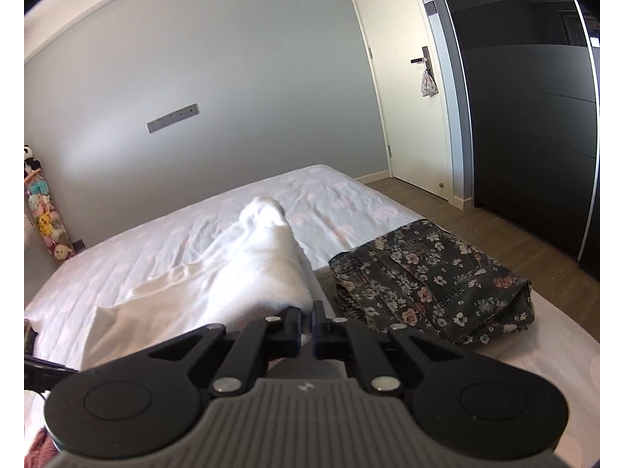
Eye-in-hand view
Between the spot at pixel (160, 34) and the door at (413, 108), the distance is 6.9 feet.
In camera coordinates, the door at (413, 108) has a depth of 5.4 feet.
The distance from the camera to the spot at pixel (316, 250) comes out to 2.1 feet.
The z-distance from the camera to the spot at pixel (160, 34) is 4.7 feet.
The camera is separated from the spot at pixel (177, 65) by 5.3 feet.
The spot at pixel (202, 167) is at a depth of 6.6 feet.
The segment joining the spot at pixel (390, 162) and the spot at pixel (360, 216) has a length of 5.8 feet.
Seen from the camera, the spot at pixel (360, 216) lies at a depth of 2.4 feet.
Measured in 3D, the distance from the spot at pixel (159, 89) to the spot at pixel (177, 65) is 0.8 feet.
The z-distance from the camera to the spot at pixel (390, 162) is 7.4 feet.
